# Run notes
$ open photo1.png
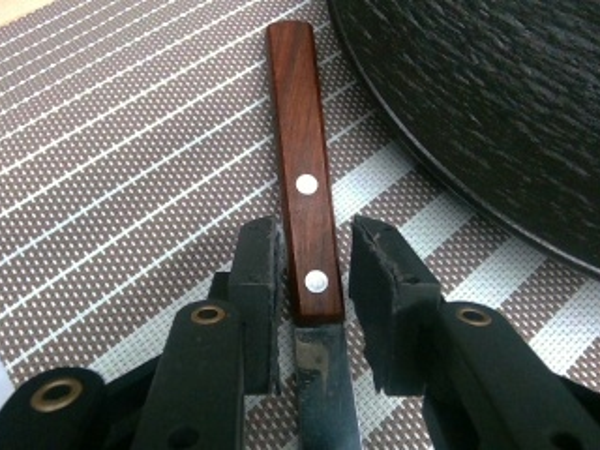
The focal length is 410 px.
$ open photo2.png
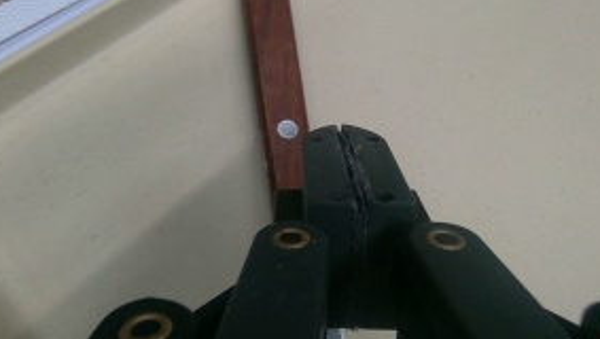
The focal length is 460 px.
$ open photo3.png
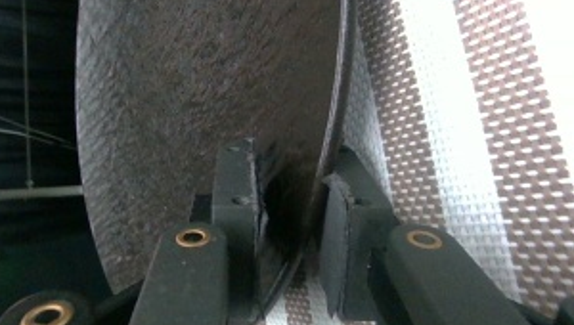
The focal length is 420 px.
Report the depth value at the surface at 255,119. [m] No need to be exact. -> About 0.11 m
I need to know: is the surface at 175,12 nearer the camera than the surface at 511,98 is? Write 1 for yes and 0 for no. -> 0
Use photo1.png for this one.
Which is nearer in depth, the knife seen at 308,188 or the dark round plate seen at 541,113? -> The knife
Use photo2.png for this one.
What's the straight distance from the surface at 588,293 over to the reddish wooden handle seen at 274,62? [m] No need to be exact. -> About 0.12 m
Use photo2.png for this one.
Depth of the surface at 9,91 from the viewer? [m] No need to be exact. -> About 0.13 m
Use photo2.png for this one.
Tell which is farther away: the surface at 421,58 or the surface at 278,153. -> The surface at 421,58
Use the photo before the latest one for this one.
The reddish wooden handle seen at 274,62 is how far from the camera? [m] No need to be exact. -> About 0.14 m
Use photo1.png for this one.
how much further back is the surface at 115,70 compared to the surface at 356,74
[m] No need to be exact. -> About 0.02 m
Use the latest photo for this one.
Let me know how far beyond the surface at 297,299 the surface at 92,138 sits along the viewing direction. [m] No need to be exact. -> About 0.10 m
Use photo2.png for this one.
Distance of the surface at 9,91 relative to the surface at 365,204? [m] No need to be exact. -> About 0.11 m
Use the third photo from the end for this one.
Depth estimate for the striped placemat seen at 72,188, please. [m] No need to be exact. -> About 0.12 m
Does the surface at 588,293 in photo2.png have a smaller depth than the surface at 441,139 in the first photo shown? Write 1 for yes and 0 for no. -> 0
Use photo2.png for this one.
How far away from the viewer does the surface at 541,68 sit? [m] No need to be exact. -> About 0.17 m
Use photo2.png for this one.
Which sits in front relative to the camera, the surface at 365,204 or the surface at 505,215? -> The surface at 365,204
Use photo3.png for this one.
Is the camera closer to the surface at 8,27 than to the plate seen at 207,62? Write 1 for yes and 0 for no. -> 0
